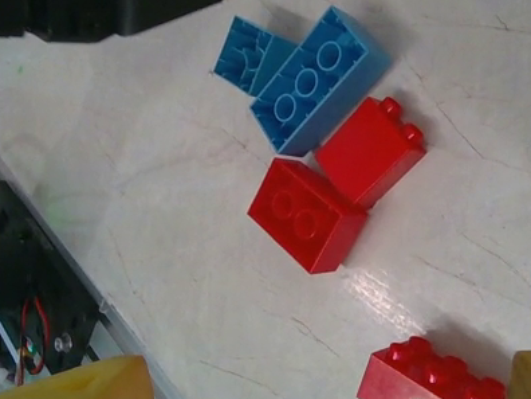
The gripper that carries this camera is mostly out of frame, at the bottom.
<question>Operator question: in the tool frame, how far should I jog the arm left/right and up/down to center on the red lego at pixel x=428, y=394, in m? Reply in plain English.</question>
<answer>Aligning the claw with the red lego at pixel x=428, y=394 in the tool frame takes 0.036 m to the right and 0.075 m down.</answer>
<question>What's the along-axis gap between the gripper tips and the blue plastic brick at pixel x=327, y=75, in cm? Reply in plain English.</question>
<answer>The fingertips would draw even with the blue plastic brick at pixel x=327, y=75 after a forward move of 16.6 cm.</answer>
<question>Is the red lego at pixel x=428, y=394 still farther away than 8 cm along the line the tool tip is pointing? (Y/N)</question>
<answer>N</answer>
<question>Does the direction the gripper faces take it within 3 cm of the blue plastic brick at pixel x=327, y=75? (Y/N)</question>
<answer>Y</answer>
